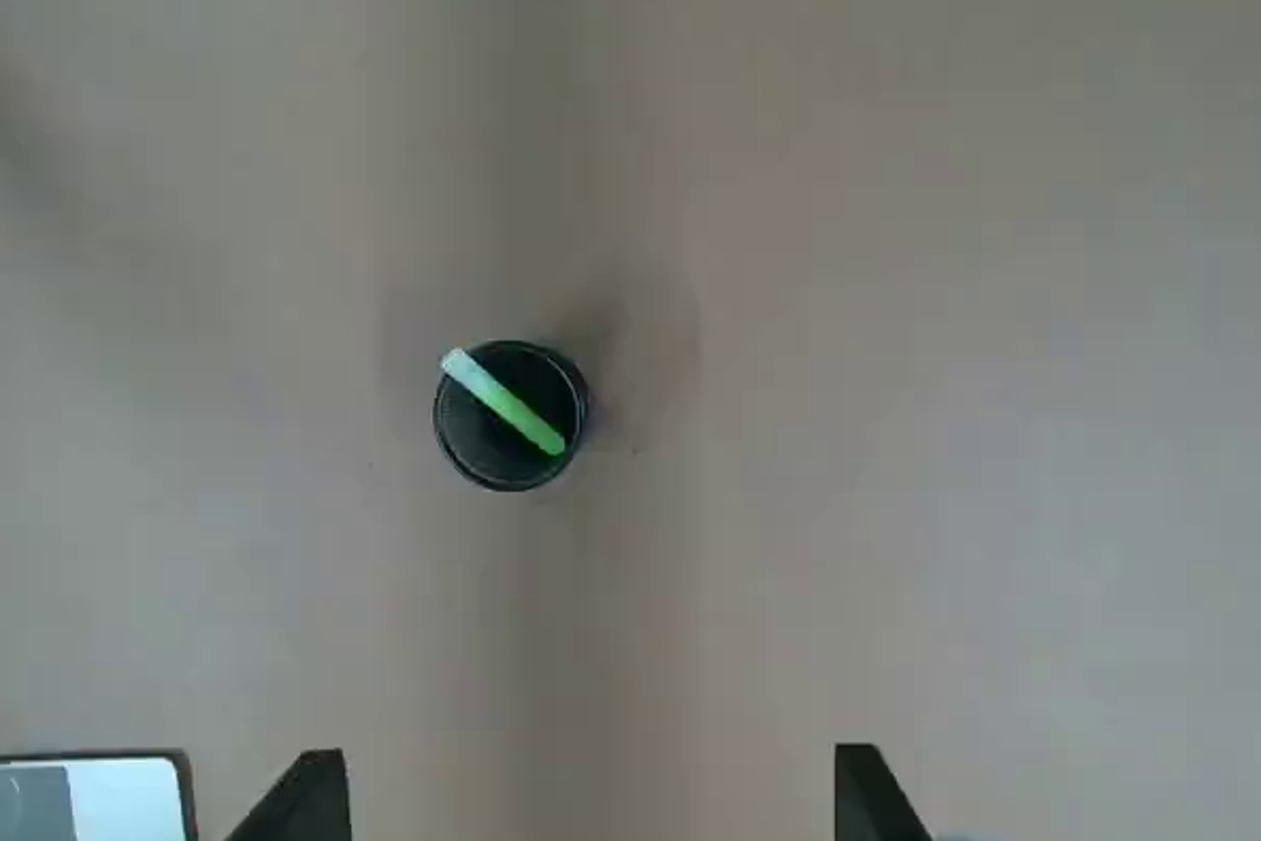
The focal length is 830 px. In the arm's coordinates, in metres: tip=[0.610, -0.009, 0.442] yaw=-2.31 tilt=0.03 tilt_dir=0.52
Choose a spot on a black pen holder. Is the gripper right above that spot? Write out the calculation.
Black pen holder: at (480, 437)
Going straight down, the gripper lands at: (652, 473)
Gap right in the image ≈ -0.100 m
Gap up in the image ≈ 0.034 m
Image right, in the arm's axes = (cos(yaw), sin(yaw)) = (cos(-2.31), sin(-2.31)) = (-0.674, -0.739)
Image up, in the arm's axes = (-sin(yaw), cos(yaw)) = (0.739, -0.674)
Move = gap right × image right + gap up × image up = -0.100 × (-0.674, -0.739) + 0.034 × (0.739, -0.674) = (0.093, 0.051) m
New position = tip + move = (0.610, -0.009) + (0.093, 0.051) = (0.703, 0.042) m
Length of the move = √(0.093² + 0.051²) = 0.106 m
Lined up (within 0.02 m)? 0.106 ≥ 0.02, so no
